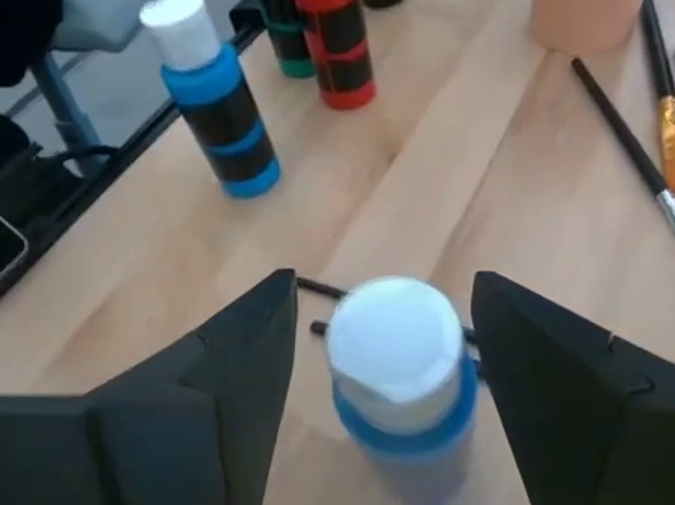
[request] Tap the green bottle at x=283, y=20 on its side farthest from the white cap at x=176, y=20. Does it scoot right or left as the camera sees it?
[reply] Left.
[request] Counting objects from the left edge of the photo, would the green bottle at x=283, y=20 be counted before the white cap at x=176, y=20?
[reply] No.
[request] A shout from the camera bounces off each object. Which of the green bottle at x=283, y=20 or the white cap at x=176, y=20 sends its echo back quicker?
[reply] The white cap.
